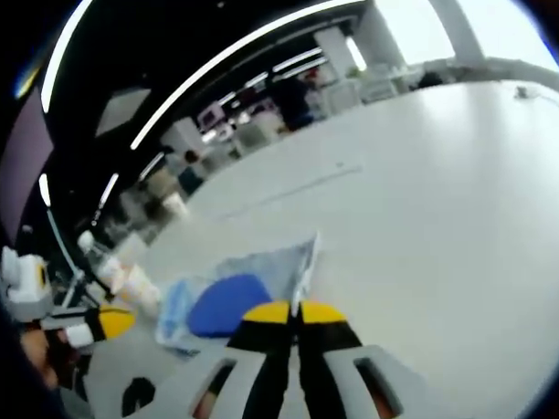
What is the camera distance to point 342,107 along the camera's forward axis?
169.2cm

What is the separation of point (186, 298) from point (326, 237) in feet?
0.612

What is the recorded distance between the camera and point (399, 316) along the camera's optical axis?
96 mm

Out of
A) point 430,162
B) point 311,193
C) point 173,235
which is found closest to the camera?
point 430,162

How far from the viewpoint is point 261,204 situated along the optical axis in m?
0.364

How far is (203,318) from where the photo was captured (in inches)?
6.37

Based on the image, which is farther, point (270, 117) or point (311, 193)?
point (270, 117)

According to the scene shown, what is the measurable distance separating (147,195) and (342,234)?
4.663 metres

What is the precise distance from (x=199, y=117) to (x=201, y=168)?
4.029 ft

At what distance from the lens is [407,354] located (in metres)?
0.072

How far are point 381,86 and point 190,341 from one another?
3.189 meters

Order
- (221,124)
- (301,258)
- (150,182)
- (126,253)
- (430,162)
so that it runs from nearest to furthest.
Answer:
1. (301,258)
2. (430,162)
3. (126,253)
4. (221,124)
5. (150,182)

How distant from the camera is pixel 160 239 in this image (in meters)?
0.605

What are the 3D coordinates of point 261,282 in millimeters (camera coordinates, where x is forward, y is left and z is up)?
(172, 17, -68)

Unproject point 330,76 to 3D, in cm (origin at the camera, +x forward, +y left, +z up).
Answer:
(382.9, -117.8, 328.9)

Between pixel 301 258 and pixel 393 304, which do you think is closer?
pixel 393 304

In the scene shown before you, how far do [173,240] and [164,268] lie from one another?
150 millimetres

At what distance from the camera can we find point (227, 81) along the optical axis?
3822 millimetres

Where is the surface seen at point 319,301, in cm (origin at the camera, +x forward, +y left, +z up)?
(14.2, -3.1, -7.4)

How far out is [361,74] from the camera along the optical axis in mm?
2150

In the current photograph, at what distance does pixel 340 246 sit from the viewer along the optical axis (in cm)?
18.0

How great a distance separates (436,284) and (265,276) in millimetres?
148

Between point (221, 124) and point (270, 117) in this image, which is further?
point (221, 124)
